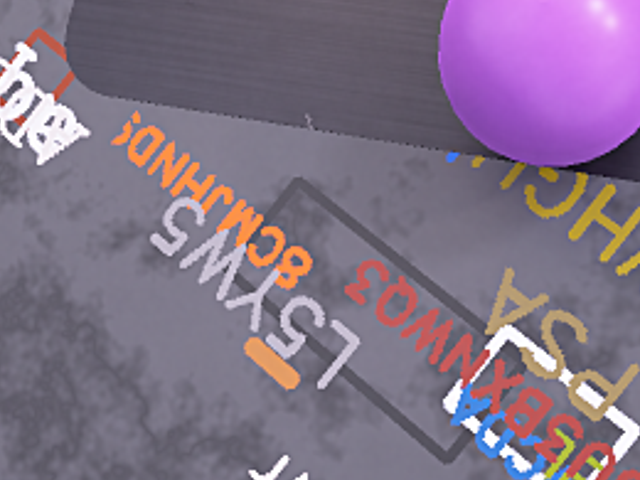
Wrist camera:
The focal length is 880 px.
- Depth of the ball @ (555, 48) from the viewer?
A: 10.3 in
B: 5.2 in
- B
- what is distance between the surface at (508, 126) and the ball @ (555, 48)
A: 0.6 in
B: 4.9 in
C: 2.4 in
D: 1.2 in
- A
- Not the pixel distance, the real one: how far is the surface at (589, 434) from the surface at (60, 466)?
A: 7.2 in
B: 4.2 in
- B
- Which is at a greater distance from the camera, the surface at (589, 434) or the surface at (35, 252)?
A: the surface at (589, 434)
B: the surface at (35, 252)
- B
